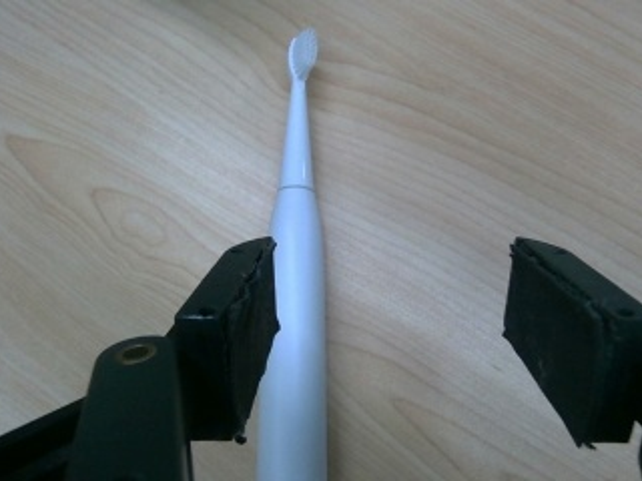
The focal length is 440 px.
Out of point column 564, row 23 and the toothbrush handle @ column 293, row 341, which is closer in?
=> toothbrush handle @ column 293, row 341
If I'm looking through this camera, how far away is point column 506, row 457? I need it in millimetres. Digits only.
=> 160
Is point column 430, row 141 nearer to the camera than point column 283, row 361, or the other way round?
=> point column 283, row 361
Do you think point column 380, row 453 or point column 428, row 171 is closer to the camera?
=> point column 380, row 453
